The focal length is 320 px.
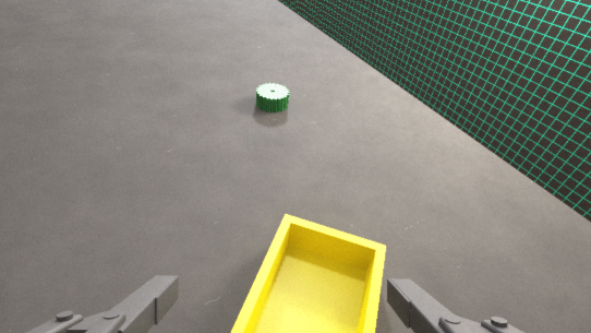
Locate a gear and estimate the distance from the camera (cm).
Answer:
[272, 97], 44.3 cm

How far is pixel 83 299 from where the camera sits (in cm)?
23.3

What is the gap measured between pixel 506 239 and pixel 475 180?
85 mm

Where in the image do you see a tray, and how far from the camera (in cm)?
(309, 304), 24.6 cm

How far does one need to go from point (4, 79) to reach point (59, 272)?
14.65 inches

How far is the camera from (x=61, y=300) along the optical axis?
23.1 centimetres

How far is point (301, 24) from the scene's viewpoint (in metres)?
0.756

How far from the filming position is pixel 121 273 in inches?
9.91

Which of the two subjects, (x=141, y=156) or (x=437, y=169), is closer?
(x=141, y=156)

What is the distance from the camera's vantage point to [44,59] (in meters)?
0.510

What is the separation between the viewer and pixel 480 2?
1.949ft

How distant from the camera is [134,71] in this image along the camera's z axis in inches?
20.02

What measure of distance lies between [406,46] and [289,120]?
18.42 inches

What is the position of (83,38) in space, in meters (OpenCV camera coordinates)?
(-0.385, -0.231, 0.584)

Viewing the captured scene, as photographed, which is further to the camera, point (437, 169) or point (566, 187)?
point (566, 187)

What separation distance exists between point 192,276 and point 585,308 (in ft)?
1.061

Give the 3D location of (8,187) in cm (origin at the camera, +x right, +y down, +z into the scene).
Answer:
(-27.8, 2.0, 30.6)

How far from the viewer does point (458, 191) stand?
0.368 meters

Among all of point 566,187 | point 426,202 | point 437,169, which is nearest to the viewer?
point 426,202
